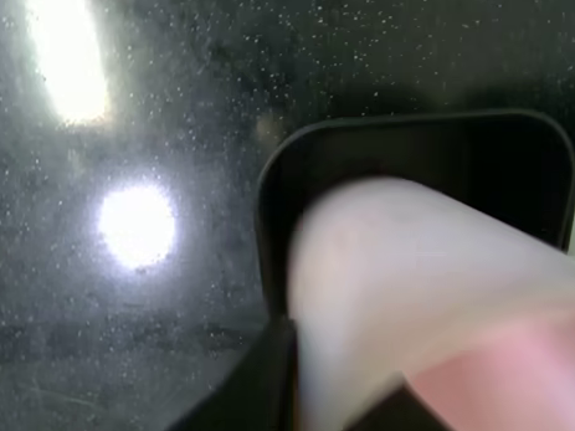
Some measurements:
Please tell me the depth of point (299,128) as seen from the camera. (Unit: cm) Somewhere near 14.4 cm.
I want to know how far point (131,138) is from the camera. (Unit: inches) That's 5.5 in.
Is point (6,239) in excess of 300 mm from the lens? No
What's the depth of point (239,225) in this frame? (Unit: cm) That's 15.3 cm.
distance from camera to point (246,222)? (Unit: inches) 6.0 in from the camera.
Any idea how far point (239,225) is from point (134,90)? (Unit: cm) I get 5.9 cm.
